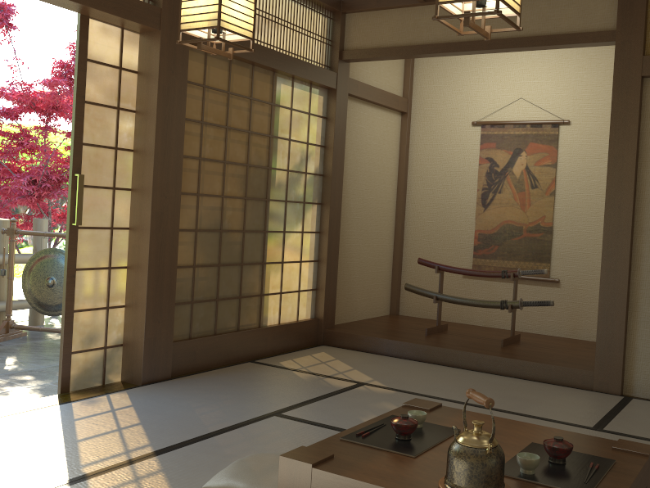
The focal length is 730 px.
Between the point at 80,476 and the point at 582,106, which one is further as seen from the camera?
the point at 582,106

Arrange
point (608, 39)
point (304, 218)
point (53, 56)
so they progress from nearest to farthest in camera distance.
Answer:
point (608, 39) < point (304, 218) < point (53, 56)

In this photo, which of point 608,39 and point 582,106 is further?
point 582,106

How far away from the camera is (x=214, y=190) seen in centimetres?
521

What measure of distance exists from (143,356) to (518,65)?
441cm

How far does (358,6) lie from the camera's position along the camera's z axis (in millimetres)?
6144

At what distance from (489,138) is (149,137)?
3.60 metres

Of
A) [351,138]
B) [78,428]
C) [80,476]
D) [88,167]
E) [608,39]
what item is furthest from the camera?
[351,138]

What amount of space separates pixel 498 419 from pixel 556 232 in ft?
13.2

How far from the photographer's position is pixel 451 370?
553cm

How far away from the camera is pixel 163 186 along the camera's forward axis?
4.67m

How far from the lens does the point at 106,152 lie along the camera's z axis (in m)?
4.53

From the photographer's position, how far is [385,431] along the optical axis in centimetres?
271

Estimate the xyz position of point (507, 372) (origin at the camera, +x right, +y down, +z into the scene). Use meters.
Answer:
(1.38, 0.97, 5.46)

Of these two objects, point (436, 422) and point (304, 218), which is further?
point (304, 218)

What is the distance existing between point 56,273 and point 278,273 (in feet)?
6.44

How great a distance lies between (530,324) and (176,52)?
4.09 metres

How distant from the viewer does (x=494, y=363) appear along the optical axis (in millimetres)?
5512

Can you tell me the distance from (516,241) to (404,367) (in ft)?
6.56

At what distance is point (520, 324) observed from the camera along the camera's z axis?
22.4ft

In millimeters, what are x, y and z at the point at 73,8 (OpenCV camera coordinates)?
(-1429, -1339, 4172)

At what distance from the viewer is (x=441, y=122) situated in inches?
286

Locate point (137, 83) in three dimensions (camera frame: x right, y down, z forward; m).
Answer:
(-1.19, -1.03, 4.67)
